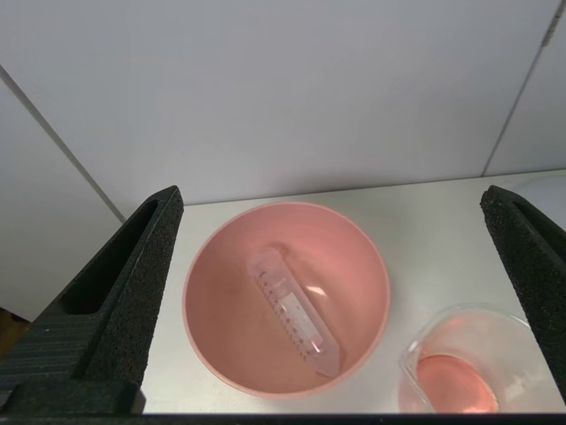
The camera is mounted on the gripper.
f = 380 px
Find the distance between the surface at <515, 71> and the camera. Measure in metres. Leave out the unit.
0.294
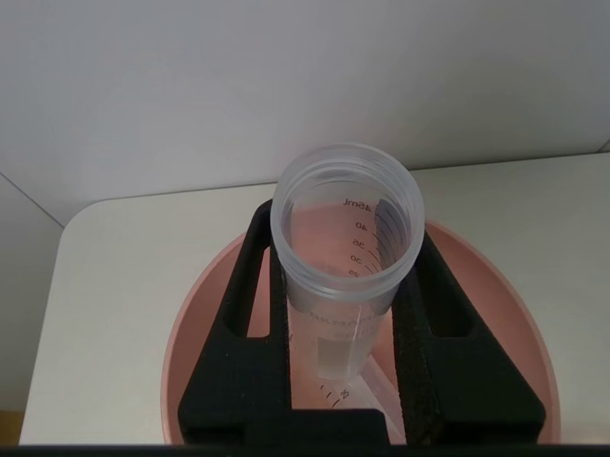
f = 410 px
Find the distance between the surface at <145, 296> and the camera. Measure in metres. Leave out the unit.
0.248
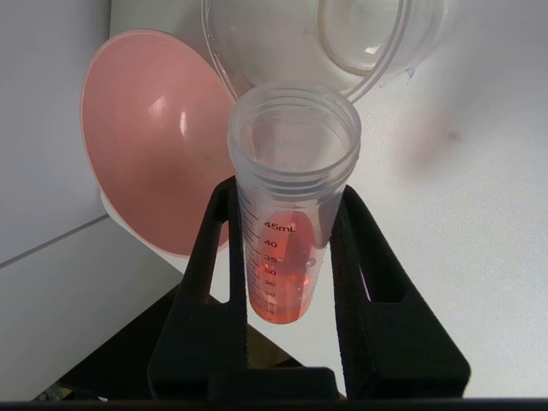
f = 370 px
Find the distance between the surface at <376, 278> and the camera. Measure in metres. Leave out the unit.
0.091
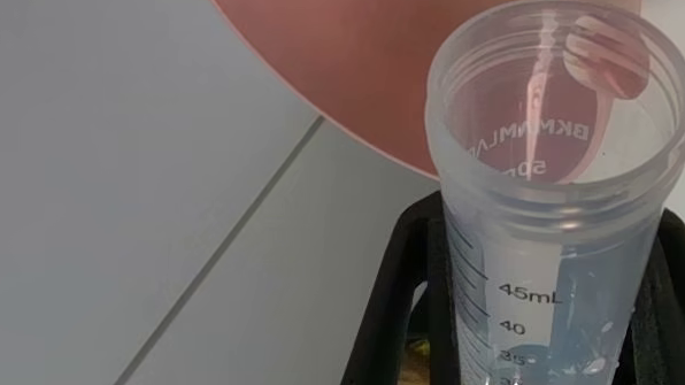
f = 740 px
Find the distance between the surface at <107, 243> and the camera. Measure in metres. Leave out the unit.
0.362
